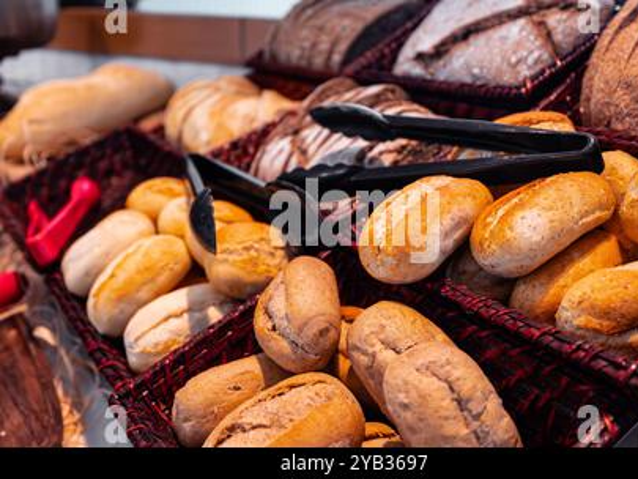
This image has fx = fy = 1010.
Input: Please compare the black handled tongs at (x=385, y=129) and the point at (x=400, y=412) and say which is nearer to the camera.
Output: point at (x=400, y=412)
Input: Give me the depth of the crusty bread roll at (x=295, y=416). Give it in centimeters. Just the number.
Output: 53.2
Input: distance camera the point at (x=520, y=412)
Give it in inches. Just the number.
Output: 22.0
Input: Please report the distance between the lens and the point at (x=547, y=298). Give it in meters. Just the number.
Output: 0.565
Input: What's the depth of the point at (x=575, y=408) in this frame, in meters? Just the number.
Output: 0.535
